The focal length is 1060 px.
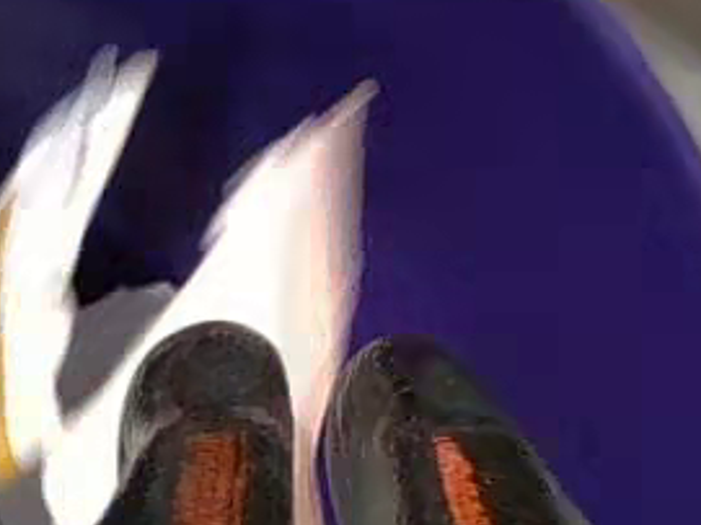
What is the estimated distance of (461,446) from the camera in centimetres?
7.5

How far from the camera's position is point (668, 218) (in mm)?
266

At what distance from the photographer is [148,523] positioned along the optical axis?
0.212 ft

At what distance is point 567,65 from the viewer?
0.268 metres

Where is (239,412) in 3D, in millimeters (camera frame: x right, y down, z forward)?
(-9, 11, 80)

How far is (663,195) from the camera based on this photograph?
0.872 ft

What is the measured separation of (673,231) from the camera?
10.45 inches

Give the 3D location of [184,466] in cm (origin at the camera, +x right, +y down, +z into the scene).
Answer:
(-1.1, 1.4, 7.0)

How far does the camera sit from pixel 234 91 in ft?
1.017

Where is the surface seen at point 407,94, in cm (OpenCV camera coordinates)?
(1.5, -4.7, 29.4)

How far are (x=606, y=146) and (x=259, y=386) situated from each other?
19.2cm

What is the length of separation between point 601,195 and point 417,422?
8.13 inches

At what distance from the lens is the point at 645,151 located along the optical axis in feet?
0.872

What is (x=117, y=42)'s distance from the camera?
0.294 m
